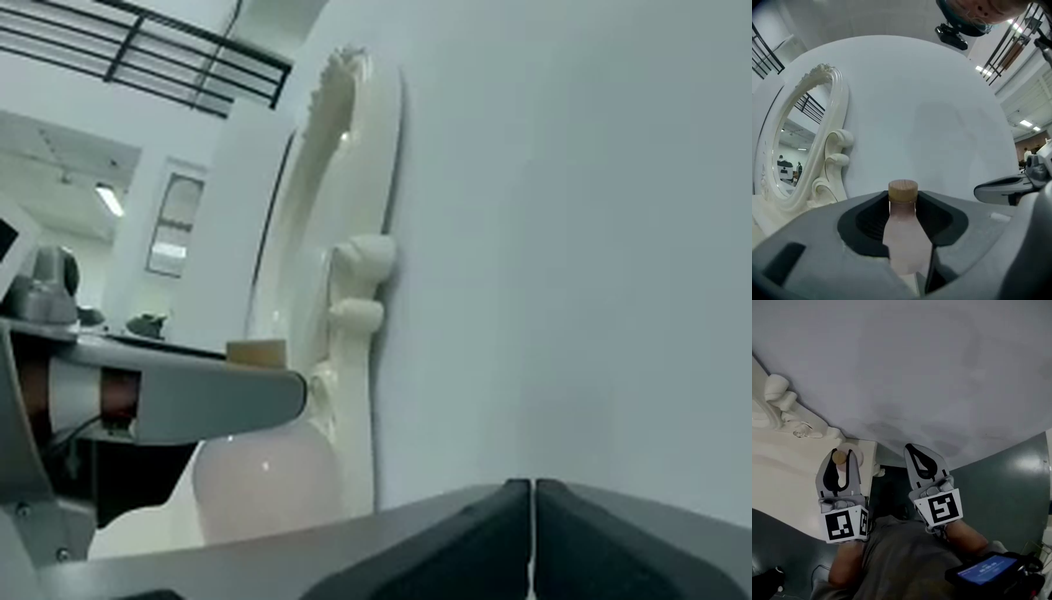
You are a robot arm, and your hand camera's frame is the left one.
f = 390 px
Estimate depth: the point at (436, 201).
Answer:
about 36.0 centimeters
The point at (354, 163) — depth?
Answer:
about 46.4 centimeters
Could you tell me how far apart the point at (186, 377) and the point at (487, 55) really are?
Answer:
about 36.9 centimeters
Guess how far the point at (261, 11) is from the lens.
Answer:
about 451.2 centimeters
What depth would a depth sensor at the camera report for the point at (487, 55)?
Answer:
about 33.8 centimeters
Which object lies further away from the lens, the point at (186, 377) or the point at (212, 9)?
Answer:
the point at (212, 9)
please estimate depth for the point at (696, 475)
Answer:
about 11.2 centimeters
